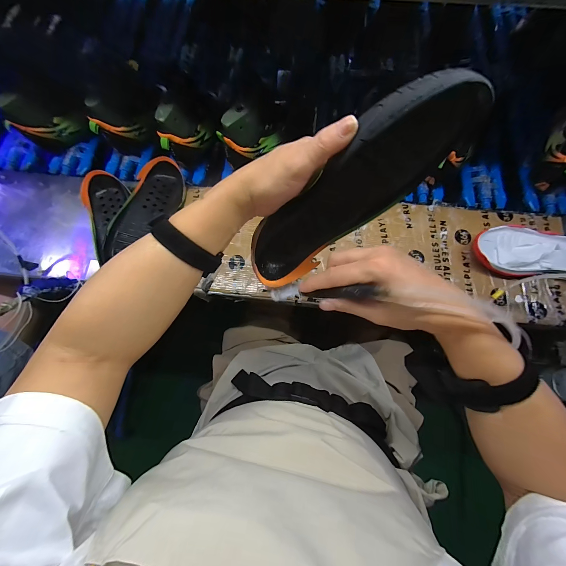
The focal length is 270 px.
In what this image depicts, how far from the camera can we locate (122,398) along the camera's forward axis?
1.031 m

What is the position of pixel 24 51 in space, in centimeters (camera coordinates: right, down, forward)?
(-70.3, -63.0, 72.7)

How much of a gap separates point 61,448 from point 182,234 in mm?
189

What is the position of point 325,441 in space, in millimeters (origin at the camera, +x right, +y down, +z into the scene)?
(47, 176, 297)

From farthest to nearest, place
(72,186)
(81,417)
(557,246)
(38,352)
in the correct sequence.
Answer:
1. (72,186)
2. (557,246)
3. (38,352)
4. (81,417)

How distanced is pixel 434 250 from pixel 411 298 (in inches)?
14.09

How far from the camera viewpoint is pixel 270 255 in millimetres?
337

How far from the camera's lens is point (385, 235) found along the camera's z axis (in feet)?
1.768

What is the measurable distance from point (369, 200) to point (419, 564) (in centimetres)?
30.9

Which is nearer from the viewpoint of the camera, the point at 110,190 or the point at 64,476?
the point at 64,476

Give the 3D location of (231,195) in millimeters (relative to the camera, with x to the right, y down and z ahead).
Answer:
(-51, -87, 267)

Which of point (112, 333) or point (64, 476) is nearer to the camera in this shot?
point (64, 476)

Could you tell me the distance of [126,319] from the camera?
10.03 inches

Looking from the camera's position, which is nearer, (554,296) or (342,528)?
(342,528)

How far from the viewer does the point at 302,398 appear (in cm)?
36.3

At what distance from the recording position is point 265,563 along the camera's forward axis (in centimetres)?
16.4

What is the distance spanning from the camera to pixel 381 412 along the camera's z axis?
0.443m

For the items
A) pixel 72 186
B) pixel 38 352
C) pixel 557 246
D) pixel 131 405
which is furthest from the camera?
pixel 131 405

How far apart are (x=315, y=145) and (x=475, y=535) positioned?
0.489 m

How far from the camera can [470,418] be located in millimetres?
293

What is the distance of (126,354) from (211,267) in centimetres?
12.4

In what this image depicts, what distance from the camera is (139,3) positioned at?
28.26 inches

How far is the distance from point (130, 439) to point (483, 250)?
1277mm
